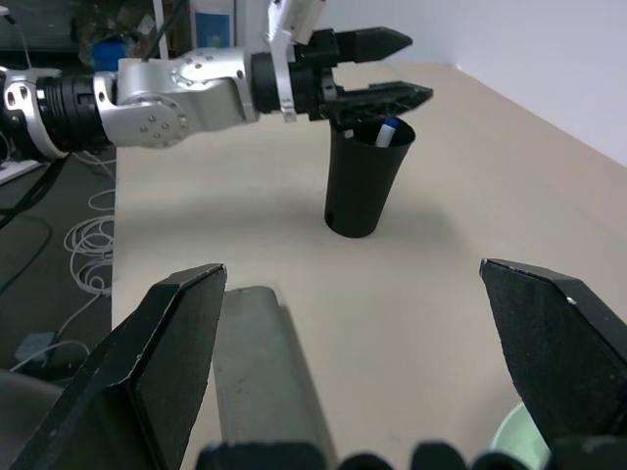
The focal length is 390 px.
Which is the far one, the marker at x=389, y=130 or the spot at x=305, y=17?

The marker at x=389, y=130.

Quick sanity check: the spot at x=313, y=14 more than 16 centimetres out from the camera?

Yes.

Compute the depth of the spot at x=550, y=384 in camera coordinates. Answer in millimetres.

Around 74 millimetres.

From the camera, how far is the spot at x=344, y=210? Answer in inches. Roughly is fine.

Around 15 inches.

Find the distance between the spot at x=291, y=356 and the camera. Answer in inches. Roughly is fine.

Around 11 inches.

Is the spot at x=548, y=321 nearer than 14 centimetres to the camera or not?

Yes.

